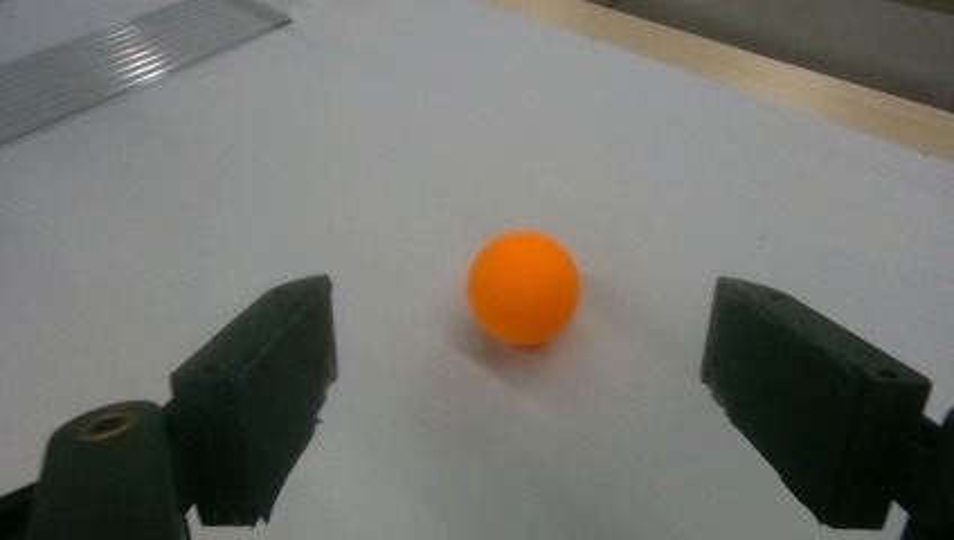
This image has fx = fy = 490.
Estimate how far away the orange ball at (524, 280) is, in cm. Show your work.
Real size ≈ 4.0 cm
Edges: (524, 232), (524, 347)
Apparent size = 347 - 232 = 115 px
Depth = focal length · real size / apparent size = 490 · 4.0 / 115 = 17.0 cm
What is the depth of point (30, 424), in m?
0.168
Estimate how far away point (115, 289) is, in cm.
20.6
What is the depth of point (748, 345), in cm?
8.1
